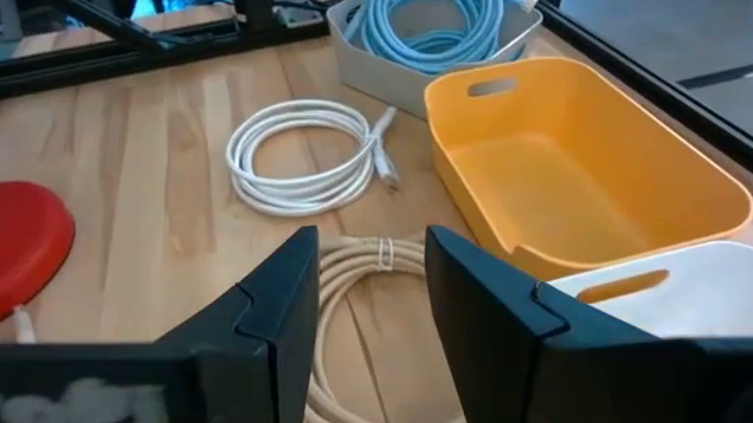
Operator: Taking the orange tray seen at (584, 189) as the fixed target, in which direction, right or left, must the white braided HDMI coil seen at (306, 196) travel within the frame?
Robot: right
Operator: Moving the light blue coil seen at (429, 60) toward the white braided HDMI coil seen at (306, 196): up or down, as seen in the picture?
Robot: down
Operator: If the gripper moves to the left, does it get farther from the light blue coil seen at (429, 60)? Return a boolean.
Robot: true
